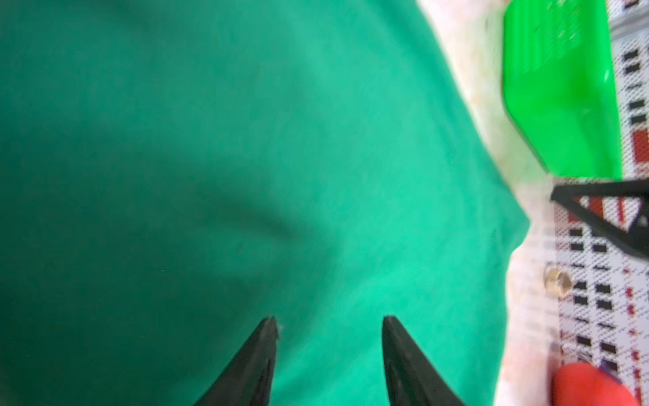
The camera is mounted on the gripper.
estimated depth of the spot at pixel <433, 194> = 18.1 cm.
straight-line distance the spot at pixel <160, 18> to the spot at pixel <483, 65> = 36.8 cm.
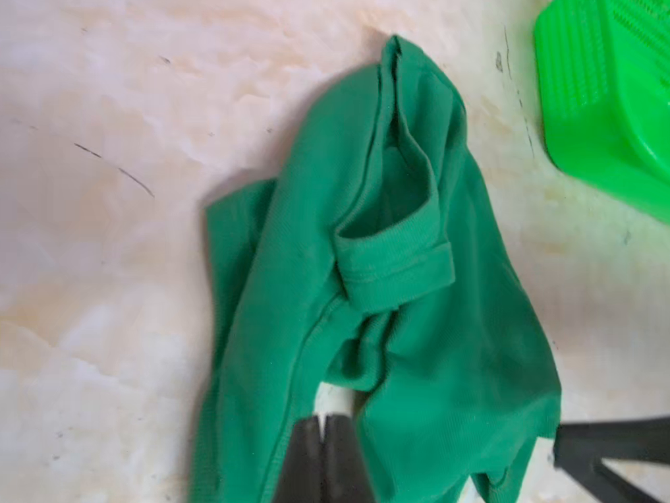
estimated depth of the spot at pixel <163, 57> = 26.3 cm.
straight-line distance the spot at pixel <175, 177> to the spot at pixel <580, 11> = 41.8 cm.
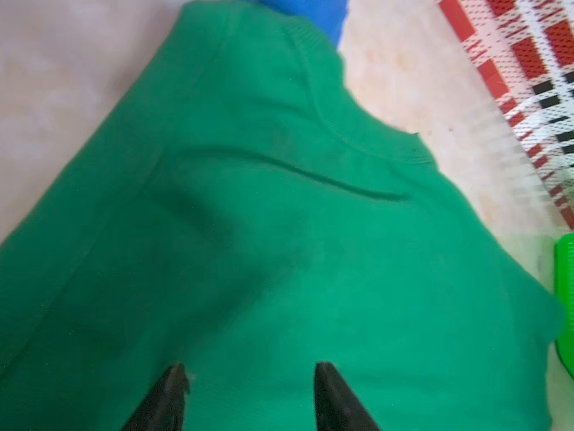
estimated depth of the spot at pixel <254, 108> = 13.9 cm.
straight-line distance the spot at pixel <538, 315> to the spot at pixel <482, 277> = 14.9 cm.
